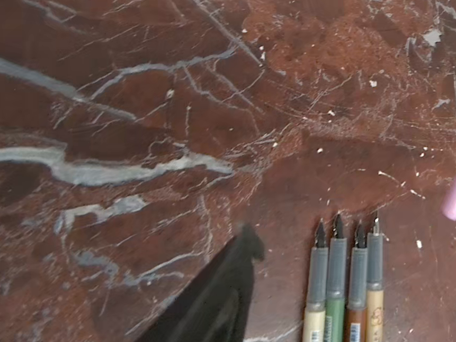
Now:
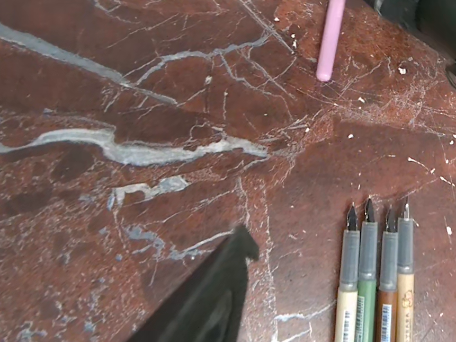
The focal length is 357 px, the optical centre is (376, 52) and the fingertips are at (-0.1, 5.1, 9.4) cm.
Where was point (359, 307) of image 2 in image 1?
[326, 327]
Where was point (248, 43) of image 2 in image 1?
[213, 55]
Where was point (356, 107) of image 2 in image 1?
[326, 120]
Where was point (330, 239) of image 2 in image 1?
[297, 257]
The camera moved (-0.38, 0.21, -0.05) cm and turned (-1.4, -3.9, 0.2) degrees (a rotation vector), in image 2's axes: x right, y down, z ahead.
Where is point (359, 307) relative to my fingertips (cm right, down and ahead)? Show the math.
In image 1: (326, 327)
Lens distortion: small
Corrected for the turn = (326, 327) rotated by (1.4, 3.9, -0.2) degrees = (352, 312)
Parallax in x = 352 - 359 = -7 px, too small to triangulate
Estimated depth ≈ 21.4 cm
Right of the camera ≈ -1.0 cm
Down from the camera ≈ 14.3 cm
From the fingertips = (right, down, depth) - fingertips = (-1.0, 14.3, 21.4) - (-0.1, 5.1, 9.4) = (-0.9, 9.2, 12.0) cm
Between the fingers? no
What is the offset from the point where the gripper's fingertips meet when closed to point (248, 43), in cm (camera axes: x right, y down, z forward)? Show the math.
In image 1: (213, 55)
Lens distortion: small
Corrected for the turn = (213, 55) rotated by (1.4, 3.9, -0.2) degrees = (242, 47)
Parallax in x = 242 - 248 = -6 px, too small to triangulate
Estimated depth ≈ 23.7 cm
Right of the camera = (x - centre x) * depth / focal length = (248 - 376) * 23.7 / 357 = -8.5 cm
Down from the camera = (y - centre y) * depth / focal length = (43 - 52) * 23.7 / 357 = -0.6 cm
From the fingertips = (right, down, depth) - fingertips = (-8.5, -0.6, 23.7) - (-0.1, 5.1, 9.4) = (-8.4, -5.7, 14.3) cm
Between the fingers? no
